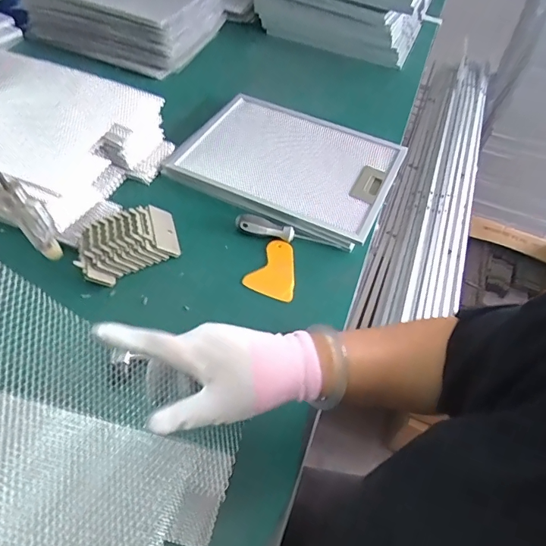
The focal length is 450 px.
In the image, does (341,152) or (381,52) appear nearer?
(341,152)

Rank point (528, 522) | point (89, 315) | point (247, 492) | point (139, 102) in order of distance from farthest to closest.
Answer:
point (139, 102) > point (89, 315) > point (247, 492) > point (528, 522)

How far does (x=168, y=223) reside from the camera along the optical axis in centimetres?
67.0

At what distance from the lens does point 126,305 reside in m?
0.611

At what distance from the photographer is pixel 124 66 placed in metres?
0.926

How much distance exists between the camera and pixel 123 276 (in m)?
0.614

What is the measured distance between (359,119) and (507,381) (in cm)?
108.7

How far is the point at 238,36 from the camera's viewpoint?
1.123 meters

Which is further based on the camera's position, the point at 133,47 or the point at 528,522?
the point at 133,47

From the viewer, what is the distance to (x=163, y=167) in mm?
737

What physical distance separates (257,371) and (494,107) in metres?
1.229

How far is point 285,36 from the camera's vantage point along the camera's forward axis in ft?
3.567

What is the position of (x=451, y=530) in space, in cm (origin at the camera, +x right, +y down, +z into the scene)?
(10.2, 14.7, 25.6)

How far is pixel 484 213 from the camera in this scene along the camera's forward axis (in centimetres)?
157.6

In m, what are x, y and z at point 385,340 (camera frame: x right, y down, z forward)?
(0.110, 0.066, 0.439)

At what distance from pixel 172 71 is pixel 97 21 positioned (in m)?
0.161

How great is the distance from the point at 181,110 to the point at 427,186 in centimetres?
57.7

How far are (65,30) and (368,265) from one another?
779mm

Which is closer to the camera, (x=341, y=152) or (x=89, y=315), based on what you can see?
(x=89, y=315)

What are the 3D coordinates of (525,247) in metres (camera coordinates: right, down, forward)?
(0.660, -0.066, 1.171)

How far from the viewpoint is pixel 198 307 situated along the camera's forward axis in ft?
2.119

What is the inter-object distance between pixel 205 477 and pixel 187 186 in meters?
0.484

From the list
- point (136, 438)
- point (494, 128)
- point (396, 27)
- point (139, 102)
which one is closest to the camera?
point (136, 438)
